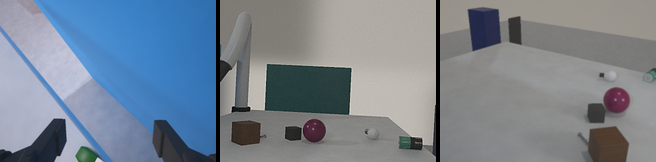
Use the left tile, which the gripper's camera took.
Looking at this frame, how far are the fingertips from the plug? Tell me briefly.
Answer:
Estimated at 58 mm.
